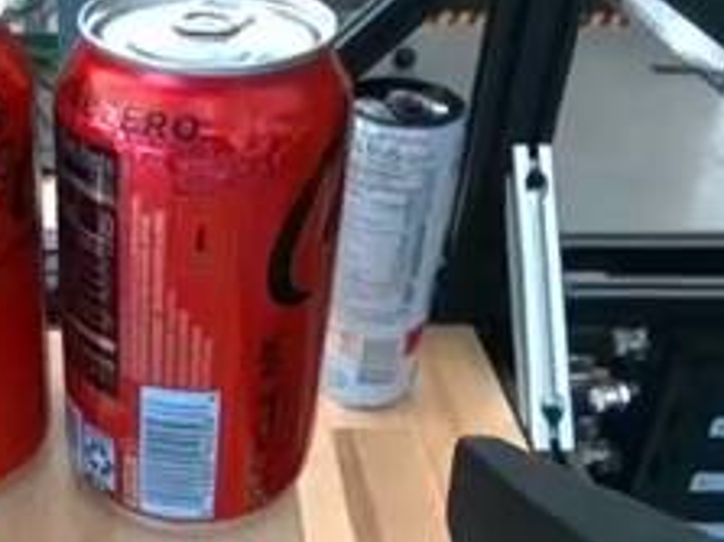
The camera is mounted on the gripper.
**Next, the distance between the spot at pixel (417, 443) and the spot at pixel (86, 517). Use centimetres. Tell me briefly.**
About 29.3 centimeters, straight-line.

**what is distance of the spot at pixel (11, 326) to the camera
Use centimetres. Tell me briefly.**
About 23.5 centimeters from the camera.

**Is the spot at pixel (459, 215) nearer to the camera than the spot at pixel (297, 60), or the other way round? Tell me briefly.**
The spot at pixel (297, 60) is the nearer one.

**Which lies at the greater depth: the spot at pixel (86, 517) or the spot at pixel (417, 443)? Tell me briefly.**
The spot at pixel (417, 443) is farther.

